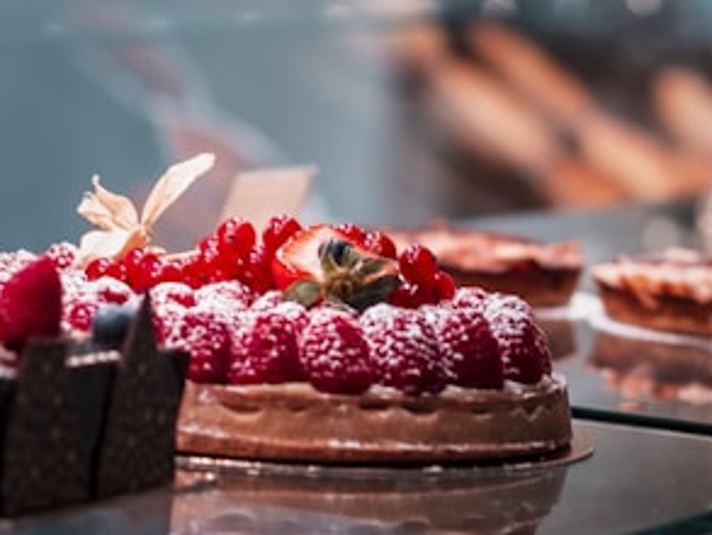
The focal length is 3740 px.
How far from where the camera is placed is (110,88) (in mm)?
6712

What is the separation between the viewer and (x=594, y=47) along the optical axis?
343 inches

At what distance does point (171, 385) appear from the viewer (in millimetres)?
2252

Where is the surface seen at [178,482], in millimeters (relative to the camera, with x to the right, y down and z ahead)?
(-112, 136, 2367)

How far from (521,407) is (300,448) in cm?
19

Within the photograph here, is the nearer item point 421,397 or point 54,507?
point 54,507

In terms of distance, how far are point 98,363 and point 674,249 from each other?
2428 mm

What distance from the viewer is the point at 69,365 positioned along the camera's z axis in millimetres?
2109

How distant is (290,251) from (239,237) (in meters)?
0.07

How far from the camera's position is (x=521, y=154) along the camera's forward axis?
839 cm

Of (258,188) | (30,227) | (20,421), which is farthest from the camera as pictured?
(30,227)

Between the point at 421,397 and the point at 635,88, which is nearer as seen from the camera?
the point at 421,397

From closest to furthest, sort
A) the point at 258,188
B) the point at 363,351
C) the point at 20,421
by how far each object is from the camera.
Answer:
the point at 20,421, the point at 363,351, the point at 258,188

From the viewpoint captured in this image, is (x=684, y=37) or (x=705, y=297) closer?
(x=705, y=297)

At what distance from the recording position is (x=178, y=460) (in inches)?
97.7

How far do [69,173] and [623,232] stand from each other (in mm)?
1866

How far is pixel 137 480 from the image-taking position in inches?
89.1

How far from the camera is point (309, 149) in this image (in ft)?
25.3

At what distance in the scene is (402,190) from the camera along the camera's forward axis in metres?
7.94

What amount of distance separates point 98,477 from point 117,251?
0.53 metres

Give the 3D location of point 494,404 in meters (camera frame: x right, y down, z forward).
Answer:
(0.10, 0.10, 2.59)

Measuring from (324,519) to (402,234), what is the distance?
1.90 metres

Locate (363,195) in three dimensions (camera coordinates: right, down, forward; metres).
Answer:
(0.02, -0.15, 7.76)
